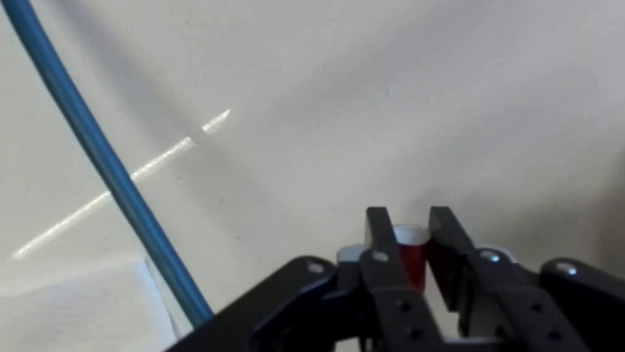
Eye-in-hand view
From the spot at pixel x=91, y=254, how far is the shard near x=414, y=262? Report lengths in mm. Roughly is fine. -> 158 millimetres.
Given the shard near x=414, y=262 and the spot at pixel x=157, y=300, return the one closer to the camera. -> The shard near x=414, y=262.
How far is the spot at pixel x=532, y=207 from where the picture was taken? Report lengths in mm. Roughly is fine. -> 216 millimetres.
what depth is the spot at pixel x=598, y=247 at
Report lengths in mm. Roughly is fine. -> 226 millimetres.
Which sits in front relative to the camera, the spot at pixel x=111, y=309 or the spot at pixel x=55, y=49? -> The spot at pixel x=55, y=49.
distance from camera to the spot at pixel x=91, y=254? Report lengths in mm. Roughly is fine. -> 222 millimetres.
